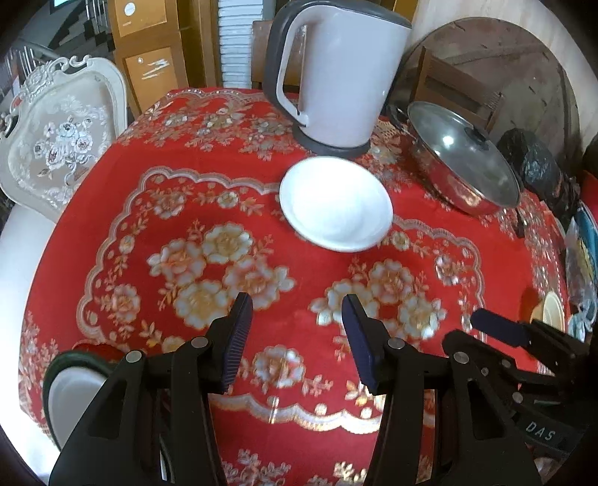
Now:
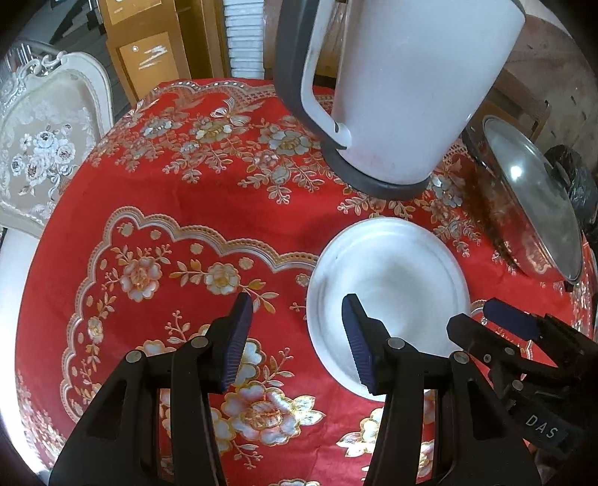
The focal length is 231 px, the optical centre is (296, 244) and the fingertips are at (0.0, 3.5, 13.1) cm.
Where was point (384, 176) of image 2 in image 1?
[332, 142]
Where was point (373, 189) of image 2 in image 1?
[325, 152]
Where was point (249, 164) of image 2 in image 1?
[245, 140]
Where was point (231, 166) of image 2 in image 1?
[233, 141]
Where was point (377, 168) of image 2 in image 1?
[327, 137]
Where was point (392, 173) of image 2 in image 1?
[337, 140]
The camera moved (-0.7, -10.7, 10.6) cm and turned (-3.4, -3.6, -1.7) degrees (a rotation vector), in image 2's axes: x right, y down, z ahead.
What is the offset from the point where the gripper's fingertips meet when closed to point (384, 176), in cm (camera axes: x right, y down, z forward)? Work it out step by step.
Same point in image 1: (332, 142)
Lens distortion: too large to triangulate
Depth: about 20.6 cm
Right of the camera: about 8.5 cm
Down from the camera: about -6.6 cm
Offset = (right, down, depth) - fingertips = (8.5, -6.6, 20.6) - (0.0, 3.5, 13.1) = (8.5, -10.1, 7.5) cm
Between the fingers? no
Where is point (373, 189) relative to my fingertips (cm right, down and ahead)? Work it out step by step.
Same point in image 1: (325, 152)
Lens distortion: too large to triangulate
Depth: about 21.9 cm
Right of the camera: about 7.7 cm
Down from the camera: about -5.5 cm
Offset = (right, down, depth) - fingertips = (7.7, -5.5, 21.9) - (0.0, 3.5, 13.1) = (7.7, -9.0, 8.8) cm
Between the fingers? no
